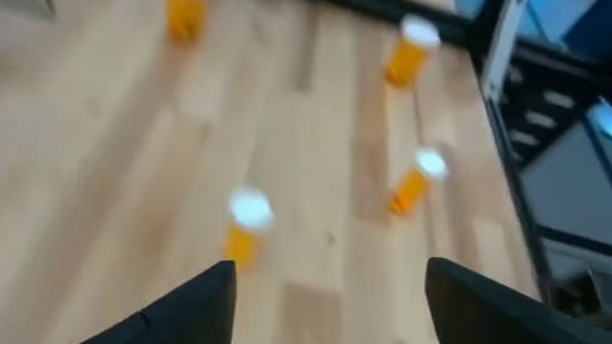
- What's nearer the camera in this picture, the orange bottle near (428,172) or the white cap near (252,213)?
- the white cap
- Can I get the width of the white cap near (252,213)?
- 2.4cm
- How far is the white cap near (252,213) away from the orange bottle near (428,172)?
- 15.6cm
